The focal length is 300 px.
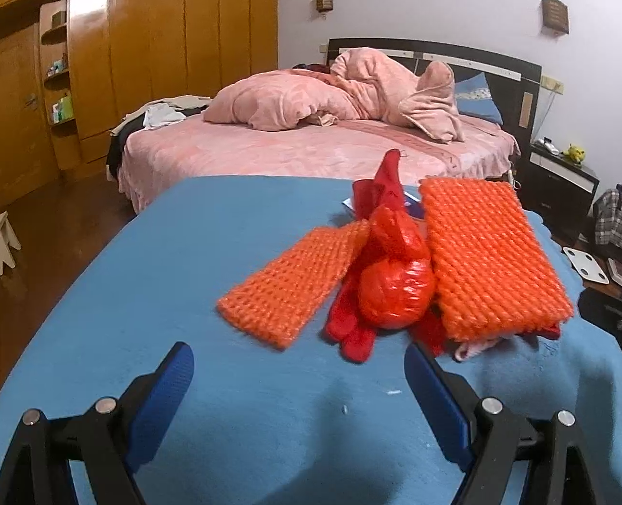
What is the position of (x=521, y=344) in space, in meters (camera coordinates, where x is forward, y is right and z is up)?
(0.186, 0.171, -0.070)

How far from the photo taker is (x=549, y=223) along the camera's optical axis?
138.5 centimetres

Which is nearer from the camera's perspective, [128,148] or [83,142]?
[128,148]

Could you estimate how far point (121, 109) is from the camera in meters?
2.12

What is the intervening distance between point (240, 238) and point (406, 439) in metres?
0.24

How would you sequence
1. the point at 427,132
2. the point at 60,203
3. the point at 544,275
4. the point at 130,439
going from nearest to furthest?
the point at 130,439, the point at 544,275, the point at 427,132, the point at 60,203

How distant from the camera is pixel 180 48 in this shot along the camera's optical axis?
2204 mm

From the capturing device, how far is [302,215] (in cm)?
33.8

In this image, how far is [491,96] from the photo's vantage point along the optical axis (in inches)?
59.80

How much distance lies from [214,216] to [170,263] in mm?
96

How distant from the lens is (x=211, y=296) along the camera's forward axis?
22.5 cm

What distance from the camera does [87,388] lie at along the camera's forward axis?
0.14 m

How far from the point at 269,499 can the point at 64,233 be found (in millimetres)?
2074

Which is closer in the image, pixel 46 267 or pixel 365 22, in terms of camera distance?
pixel 46 267

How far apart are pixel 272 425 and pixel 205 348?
72 mm

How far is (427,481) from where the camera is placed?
11.1 cm

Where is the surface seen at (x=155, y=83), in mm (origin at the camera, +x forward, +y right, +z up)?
(2231, -1477, 1661)

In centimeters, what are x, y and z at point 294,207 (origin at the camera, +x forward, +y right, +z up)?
(35.5, -2.0, 5.5)

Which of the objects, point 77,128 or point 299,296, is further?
point 77,128

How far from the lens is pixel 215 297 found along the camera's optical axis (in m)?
0.23

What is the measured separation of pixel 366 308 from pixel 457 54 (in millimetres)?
2362

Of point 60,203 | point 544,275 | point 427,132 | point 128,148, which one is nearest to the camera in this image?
point 544,275

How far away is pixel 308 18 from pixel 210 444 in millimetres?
3524
